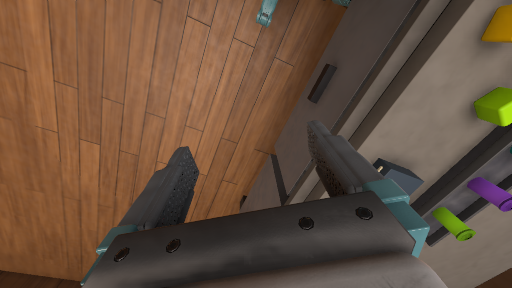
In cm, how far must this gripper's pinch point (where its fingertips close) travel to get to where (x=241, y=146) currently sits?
123.9

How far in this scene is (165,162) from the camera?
1426 millimetres

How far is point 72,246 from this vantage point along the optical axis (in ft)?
6.077

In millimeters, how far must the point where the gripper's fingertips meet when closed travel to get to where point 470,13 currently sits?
494

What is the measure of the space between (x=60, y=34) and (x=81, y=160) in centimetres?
84.4

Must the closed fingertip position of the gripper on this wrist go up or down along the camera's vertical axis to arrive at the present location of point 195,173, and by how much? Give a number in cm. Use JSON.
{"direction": "down", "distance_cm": 2.0}

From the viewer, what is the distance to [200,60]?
109.6 centimetres

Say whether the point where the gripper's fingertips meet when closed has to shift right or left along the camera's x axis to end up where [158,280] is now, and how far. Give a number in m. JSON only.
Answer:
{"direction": "left", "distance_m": 0.022}

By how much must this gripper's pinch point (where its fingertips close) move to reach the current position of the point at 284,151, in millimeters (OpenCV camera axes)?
(137, 31, 706)

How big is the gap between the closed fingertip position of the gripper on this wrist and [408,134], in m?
0.480

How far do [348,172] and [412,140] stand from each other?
50.8 centimetres

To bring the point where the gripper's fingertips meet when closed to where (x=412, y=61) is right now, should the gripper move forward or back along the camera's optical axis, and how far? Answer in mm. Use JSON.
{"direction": "forward", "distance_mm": 250}

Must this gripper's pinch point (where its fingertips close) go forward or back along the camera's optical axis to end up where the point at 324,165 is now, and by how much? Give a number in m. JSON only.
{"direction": "back", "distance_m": 0.037}

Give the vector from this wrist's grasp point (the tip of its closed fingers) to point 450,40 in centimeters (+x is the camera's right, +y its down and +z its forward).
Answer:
(37.7, -20.2, 20.2)

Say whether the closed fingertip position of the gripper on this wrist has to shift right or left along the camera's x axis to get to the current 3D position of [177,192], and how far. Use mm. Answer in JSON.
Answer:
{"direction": "left", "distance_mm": 45}

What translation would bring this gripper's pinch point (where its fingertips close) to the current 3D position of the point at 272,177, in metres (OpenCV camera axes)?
(0.084, 0.157, 0.741)

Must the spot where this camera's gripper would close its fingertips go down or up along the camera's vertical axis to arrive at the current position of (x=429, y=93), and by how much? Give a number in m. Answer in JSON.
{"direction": "up", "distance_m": 0.114}

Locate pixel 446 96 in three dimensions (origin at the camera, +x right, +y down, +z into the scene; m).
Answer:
(0.419, -0.104, 0.410)

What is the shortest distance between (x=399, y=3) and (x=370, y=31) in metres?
0.084

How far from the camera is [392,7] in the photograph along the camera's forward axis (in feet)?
1.607
